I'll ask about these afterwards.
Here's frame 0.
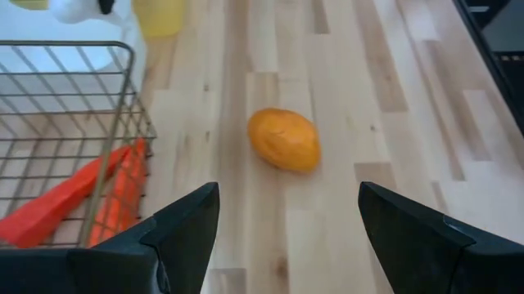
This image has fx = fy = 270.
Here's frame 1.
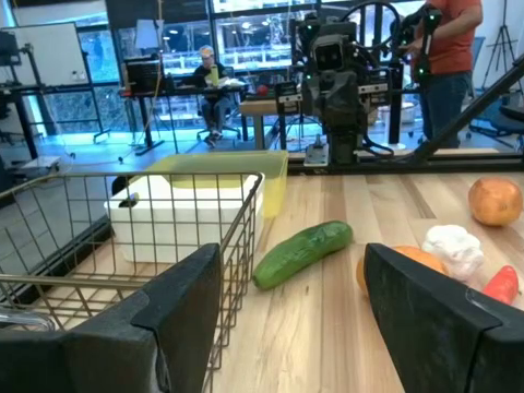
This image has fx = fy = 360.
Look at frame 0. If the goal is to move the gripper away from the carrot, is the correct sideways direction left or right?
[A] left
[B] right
[B]
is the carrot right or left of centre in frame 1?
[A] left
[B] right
[B]
